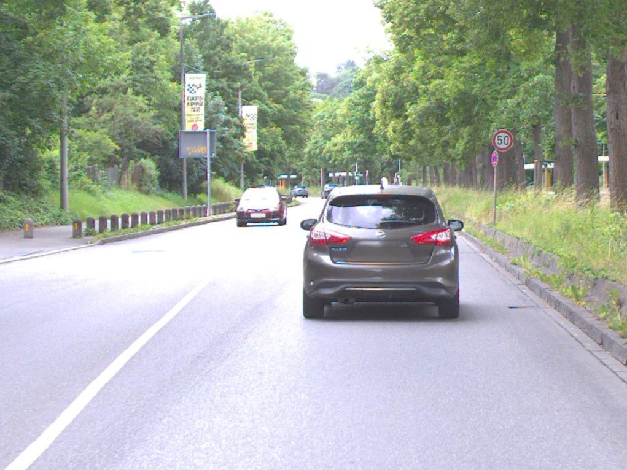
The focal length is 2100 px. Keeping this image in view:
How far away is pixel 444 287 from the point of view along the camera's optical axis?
22.5 meters

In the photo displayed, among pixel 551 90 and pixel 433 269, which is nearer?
pixel 433 269

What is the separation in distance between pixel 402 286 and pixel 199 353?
416 centimetres

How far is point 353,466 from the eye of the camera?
11.4 m

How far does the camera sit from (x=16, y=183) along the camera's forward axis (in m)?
73.5

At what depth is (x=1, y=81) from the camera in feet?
198

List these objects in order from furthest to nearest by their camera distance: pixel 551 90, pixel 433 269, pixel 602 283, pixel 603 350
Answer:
pixel 551 90 > pixel 602 283 > pixel 433 269 > pixel 603 350

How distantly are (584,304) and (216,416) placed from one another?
1127cm

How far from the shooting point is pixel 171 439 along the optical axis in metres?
12.7

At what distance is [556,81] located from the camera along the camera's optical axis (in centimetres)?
6637

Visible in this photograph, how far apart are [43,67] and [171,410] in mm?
47761

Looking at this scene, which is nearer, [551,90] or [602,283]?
[602,283]

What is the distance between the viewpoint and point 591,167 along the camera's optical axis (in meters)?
60.0

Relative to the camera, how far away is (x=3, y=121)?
2330 inches

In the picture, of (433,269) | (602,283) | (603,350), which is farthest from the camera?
(602,283)

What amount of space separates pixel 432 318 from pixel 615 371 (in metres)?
6.96

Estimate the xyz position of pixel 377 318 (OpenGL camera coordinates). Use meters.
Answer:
(0.73, -0.95, -24.06)

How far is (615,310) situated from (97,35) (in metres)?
47.2

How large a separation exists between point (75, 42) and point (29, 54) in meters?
4.48

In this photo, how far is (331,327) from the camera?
2262 cm

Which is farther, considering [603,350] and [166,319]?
[166,319]

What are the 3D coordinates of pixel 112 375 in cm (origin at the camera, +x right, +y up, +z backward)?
(-159, -111, -1680)

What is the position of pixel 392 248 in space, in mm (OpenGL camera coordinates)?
(849, -141, -22542)
